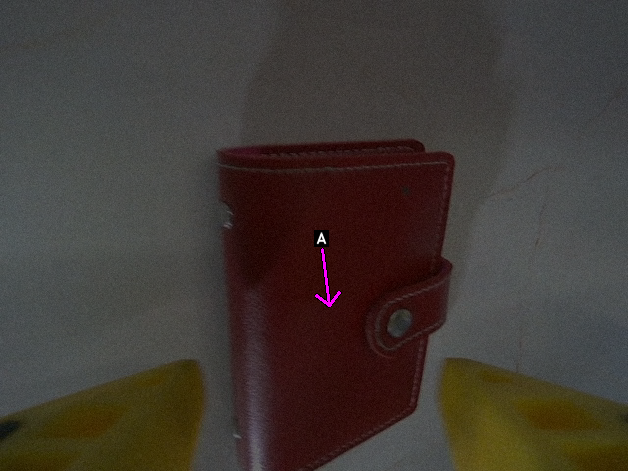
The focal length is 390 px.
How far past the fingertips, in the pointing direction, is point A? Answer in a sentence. Point A lies ahead of the gripper tips, along the gripper axis, by 22mm.
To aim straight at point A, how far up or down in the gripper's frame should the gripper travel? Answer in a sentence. According to the wrist camera, point A sits relative to the claw's center line at 5mm up.
